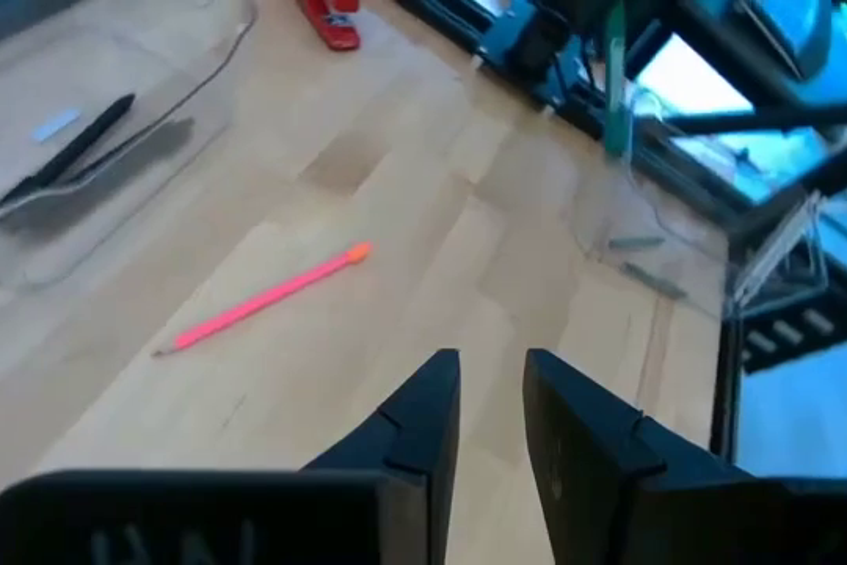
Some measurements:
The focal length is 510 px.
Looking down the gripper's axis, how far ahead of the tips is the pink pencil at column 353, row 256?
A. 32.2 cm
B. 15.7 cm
A
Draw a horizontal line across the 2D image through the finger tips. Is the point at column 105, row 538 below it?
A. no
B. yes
B
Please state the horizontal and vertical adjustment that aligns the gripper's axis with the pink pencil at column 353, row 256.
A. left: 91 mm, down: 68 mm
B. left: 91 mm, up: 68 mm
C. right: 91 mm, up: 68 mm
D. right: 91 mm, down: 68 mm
A
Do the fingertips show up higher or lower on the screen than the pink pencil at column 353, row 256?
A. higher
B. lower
B
